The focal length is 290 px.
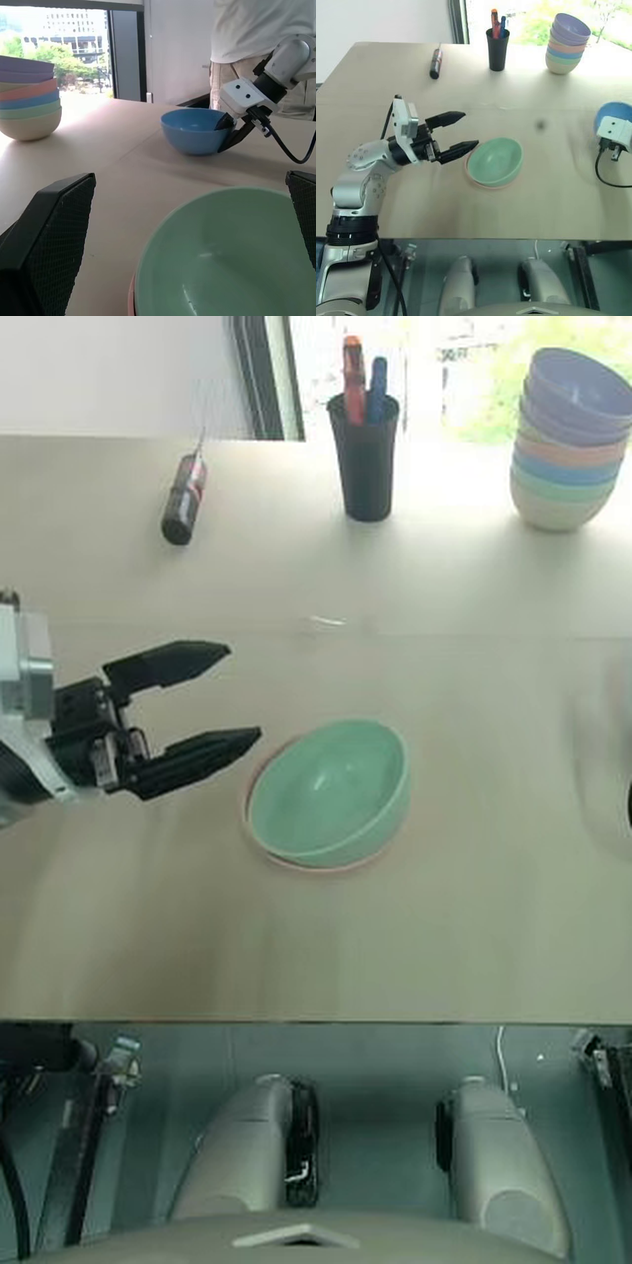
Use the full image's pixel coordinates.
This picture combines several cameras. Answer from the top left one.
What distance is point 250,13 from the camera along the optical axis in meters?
0.893

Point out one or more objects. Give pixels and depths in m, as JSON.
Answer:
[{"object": "person", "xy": [266, 18], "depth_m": 0.889}]

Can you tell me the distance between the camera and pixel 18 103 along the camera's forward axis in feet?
1.641

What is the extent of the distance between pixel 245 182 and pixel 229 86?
0.135 metres

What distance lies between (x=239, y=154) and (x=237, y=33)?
0.616m

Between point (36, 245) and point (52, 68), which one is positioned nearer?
point (36, 245)

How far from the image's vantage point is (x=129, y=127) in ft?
1.980

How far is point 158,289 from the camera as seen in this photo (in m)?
0.184

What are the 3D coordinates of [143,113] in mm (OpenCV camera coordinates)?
(-35, -108, 692)

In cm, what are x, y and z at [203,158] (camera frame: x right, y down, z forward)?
(7.2, 0.0, 45.6)

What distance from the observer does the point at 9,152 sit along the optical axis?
519mm

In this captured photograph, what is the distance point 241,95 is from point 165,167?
152 millimetres

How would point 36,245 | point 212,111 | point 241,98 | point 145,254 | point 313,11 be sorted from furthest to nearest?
point 313,11, point 212,111, point 241,98, point 145,254, point 36,245

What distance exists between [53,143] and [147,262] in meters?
0.427

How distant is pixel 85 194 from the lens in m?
0.091

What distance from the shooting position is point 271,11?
881 mm

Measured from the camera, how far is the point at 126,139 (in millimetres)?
546

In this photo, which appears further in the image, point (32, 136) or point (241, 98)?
point (32, 136)
